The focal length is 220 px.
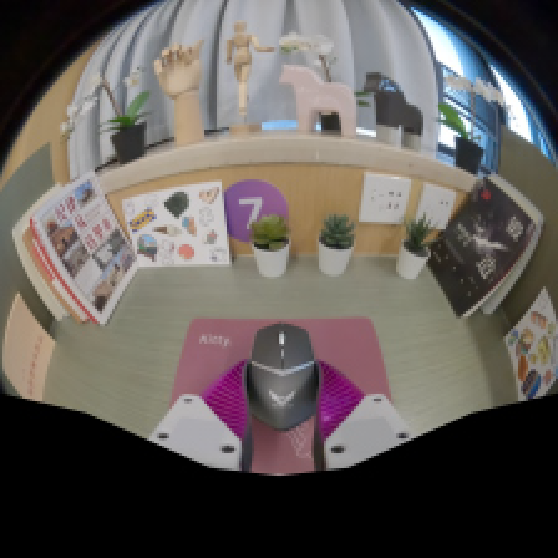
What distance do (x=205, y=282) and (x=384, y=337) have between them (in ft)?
0.979

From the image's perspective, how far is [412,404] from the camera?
19.4 cm

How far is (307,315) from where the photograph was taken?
1.007 feet

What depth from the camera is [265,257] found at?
1.089 ft

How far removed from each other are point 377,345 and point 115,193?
514mm

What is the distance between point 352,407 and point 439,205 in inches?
15.91

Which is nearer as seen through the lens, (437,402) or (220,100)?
(437,402)

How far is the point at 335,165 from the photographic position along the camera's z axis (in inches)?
11.50

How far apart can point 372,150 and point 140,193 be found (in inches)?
15.60

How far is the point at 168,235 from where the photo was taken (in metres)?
0.359

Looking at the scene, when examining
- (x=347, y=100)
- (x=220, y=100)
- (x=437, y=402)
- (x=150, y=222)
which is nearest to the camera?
(x=437, y=402)

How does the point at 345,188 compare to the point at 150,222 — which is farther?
the point at 150,222

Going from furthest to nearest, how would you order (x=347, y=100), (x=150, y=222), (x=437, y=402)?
(x=150, y=222) > (x=347, y=100) > (x=437, y=402)

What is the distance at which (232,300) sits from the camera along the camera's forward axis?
0.332 metres

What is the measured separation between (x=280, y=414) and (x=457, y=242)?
0.423 meters

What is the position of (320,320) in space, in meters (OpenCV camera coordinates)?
(0.057, 0.058, 0.297)

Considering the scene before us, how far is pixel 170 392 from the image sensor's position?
22.0 cm

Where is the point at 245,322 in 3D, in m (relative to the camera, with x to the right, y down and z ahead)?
(-0.048, 0.062, 0.298)

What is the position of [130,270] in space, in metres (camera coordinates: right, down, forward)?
(-0.305, -0.016, 0.371)

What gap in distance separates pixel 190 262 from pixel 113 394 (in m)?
0.280

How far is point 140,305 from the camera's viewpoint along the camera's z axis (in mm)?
323

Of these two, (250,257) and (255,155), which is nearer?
(255,155)

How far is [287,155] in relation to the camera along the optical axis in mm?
284
